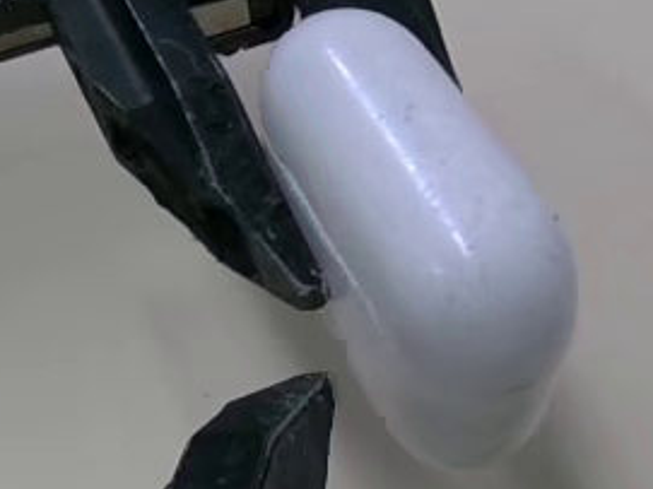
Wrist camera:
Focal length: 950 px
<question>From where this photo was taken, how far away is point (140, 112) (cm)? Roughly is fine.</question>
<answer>12 centimeters</answer>
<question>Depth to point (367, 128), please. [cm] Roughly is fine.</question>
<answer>11 centimeters</answer>
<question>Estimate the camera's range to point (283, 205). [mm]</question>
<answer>116 millimeters</answer>
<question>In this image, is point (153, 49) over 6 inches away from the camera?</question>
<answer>no</answer>
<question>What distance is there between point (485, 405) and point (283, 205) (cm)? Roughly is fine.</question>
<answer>4 centimeters</answer>
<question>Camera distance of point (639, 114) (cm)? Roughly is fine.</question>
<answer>29 centimeters</answer>
